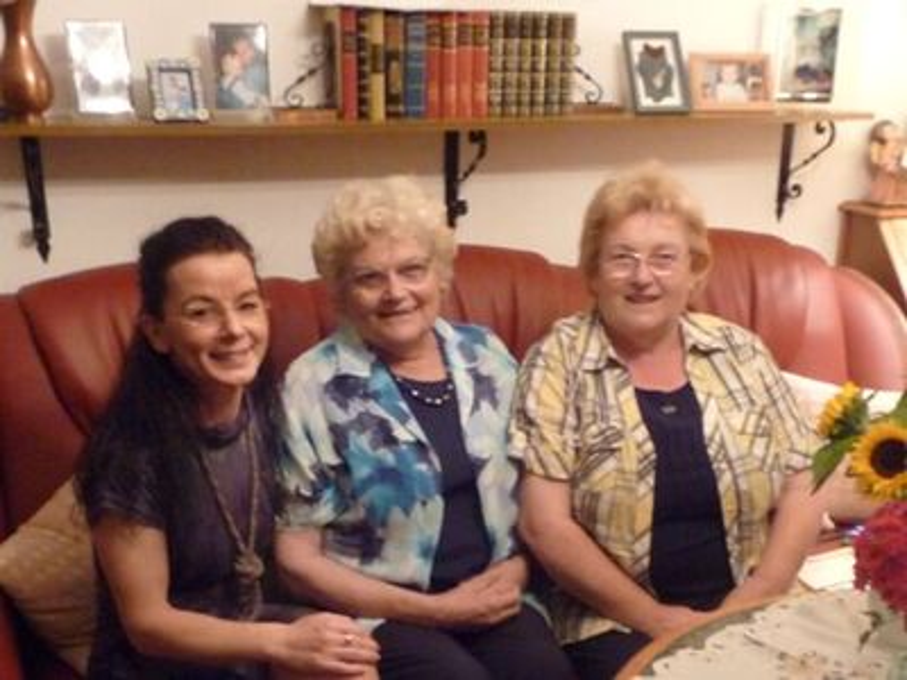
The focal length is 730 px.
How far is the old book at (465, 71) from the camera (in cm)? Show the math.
Endpoints: (465, 12), (464, 118)
Physical span ≈ 22.1 cm
Span in pixels = √((465 − 464)² + (118 − 12)²) = 106 px
Distance from the camera = focal length × physical span ÷ span in pixels = 730 × 22.1 ÷ 106 = 152.2 cm
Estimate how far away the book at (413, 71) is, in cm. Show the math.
Endpoints: (416, 12), (415, 117)
Physical span ≈ 21.7 cm
Span in pixels = √((416 − 415)² + (117 − 12)²) = 105 px
Distance from the camera = focal length × physical span ÷ span in pixels = 730 × 21.7 ÷ 105 = 150.9 cm
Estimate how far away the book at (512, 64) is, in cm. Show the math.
Endpoints: (512, 12), (510, 116)
Physical span ≈ 22.1 cm
Span in pixels = √((512 − 510)² + (116 − 12)²) = 104 px
Distance from the camera = focal length × physical span ÷ span in pixels = 730 × 22.1 ÷ 104 = 155.1 cm
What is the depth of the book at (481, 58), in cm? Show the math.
Endpoints: (481, 11), (480, 118)
Physical span ≈ 22.5 cm
Span in pixels = √((481 − 480)² + (118 − 11)²) = 107 px
Distance from the camera = focal length × physical span ÷ span in pixels = 730 × 22.5 ÷ 107 = 153.5 cm
